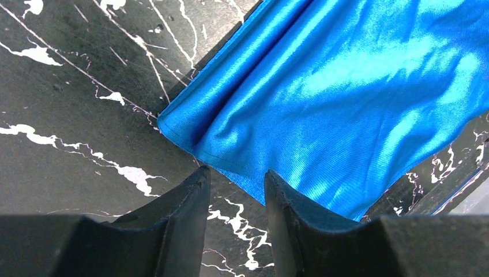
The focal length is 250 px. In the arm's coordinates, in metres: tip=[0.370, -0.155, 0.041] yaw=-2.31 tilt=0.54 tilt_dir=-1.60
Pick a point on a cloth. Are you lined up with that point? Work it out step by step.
Cloth: pixel (340, 89)
Going straight down, the gripper lands at: (229, 161)
Offset right in the picture ≈ 0.089 m
Offset up in the picture ≈ 0.033 m
Picture right, in the arm's axes = (cos(yaw), sin(yaw)) = (cos(-2.31), sin(-2.31)) = (-0.674, -0.739)
Picture up, in the arm's axes = (-sin(yaw), cos(yaw)) = (0.739, -0.674)
Move = offset right * picture right + offset up * picture up = 0.089 * (-0.674, -0.739) + 0.033 * (0.739, -0.674) = (-0.036, -0.088) m
Goal = tip + move = (0.370, -0.155) + (-0.036, -0.088) = (0.334, -0.243) m
Distance to move = sqrt((-0.036)^2 + (-0.088)^2) = 0.095 m
Lined up (within 0.02 m)? 0.095 >= 0.02, so no
